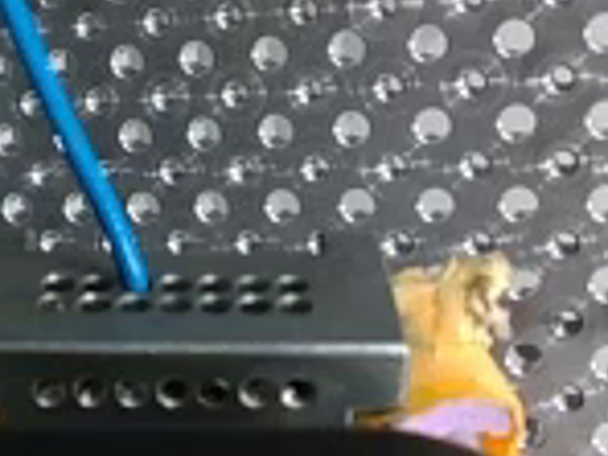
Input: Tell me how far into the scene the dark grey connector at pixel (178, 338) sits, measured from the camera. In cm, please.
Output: 11 cm
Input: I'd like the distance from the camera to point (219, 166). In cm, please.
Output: 33 cm
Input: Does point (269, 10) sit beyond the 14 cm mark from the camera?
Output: Yes
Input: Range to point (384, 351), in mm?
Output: 108 mm
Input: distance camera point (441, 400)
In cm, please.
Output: 11 cm
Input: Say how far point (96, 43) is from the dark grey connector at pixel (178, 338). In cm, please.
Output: 23 cm
